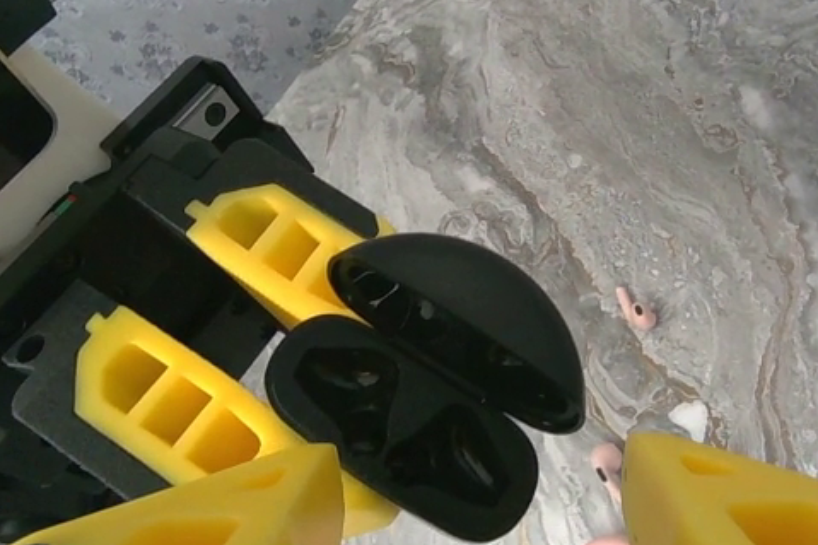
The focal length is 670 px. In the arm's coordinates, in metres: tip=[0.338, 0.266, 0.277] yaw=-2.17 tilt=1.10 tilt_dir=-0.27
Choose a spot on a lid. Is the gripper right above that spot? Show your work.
Lid: pixel (489, 330)
Going straight down, the gripper lands at: (521, 480)
Offset right in the image ≈ 0.003 m
Offset up in the image ≈ 0.019 m
Image right, in the arm's axes = (cos(yaw), sin(yaw)) = (cos(-2.17), sin(-2.17)) = (-0.564, -0.826)
Image up, in the arm's axes = (-sin(yaw), cos(yaw)) = (0.826, -0.564)
Move = offset right * image right + offset up * image up = 0.003 * (-0.564, -0.826) + 0.019 * (0.826, -0.564) = (0.014, -0.013) m
Target = tip + move = (0.338, 0.266) + (0.014, -0.013) = (0.352, 0.253) m
Length of the move = sqrt(0.014^2 + (-0.013)^2) = 0.019 m
Lined up (within 0.02 m)? 0.019 < 0.02, so yes
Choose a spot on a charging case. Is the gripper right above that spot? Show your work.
Charging case: pixel (458, 351)
Going straight down, the gripper lands at: (521, 480)
Offset right in the image ≈ -0.005 m
Offset up in the image ≈ 0.017 m
Image right, in the arm's axes = (cos(yaw), sin(yaw)) = (cos(-2.17), sin(-2.17)) = (-0.564, -0.826)
Image up, in the arm's axes = (-sin(yaw), cos(yaw)) = (0.826, -0.564)
Move = offset right * image right + offset up * image up = -0.005 * (-0.564, -0.826) + 0.017 * (0.826, -0.564) = (0.017, -0.005) m
Target = tip + move = (0.338, 0.266) + (0.017, -0.005) = (0.355, 0.261) m
Length of the move = sqrt(0.017^2 + (-0.005)^2) = 0.018 m
Lined up (within 0.02 m)? 0.018 < 0.02, so yes
